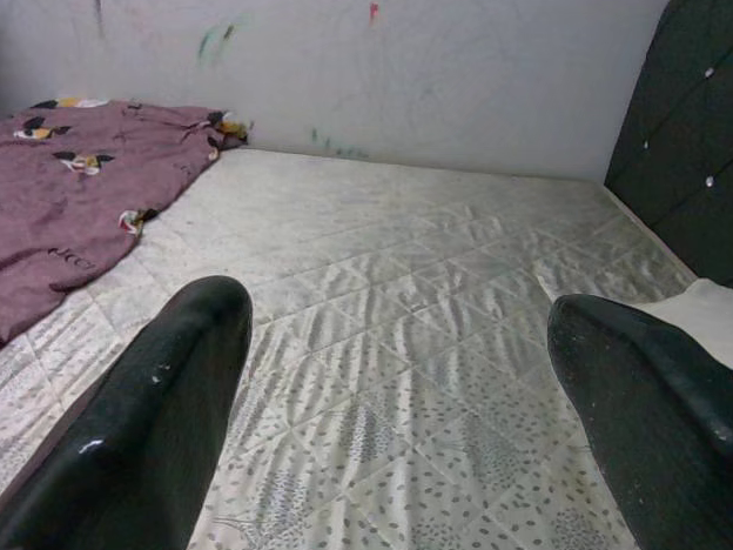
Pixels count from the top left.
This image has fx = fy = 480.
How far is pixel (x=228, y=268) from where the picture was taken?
Approximately 835 millimeters.
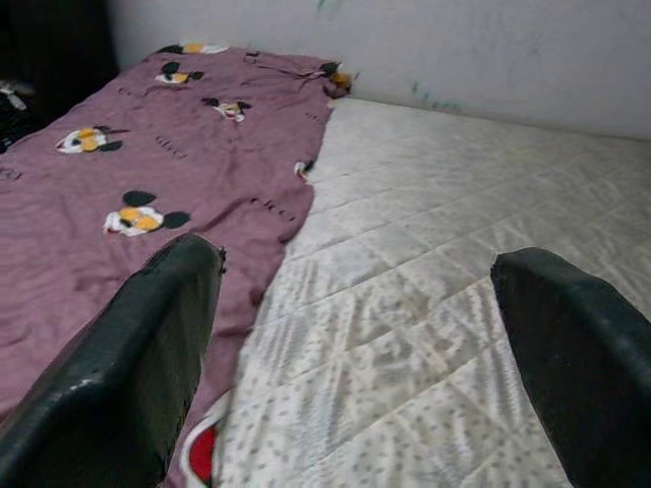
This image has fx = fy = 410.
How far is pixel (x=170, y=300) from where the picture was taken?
Approximately 69 millimeters.
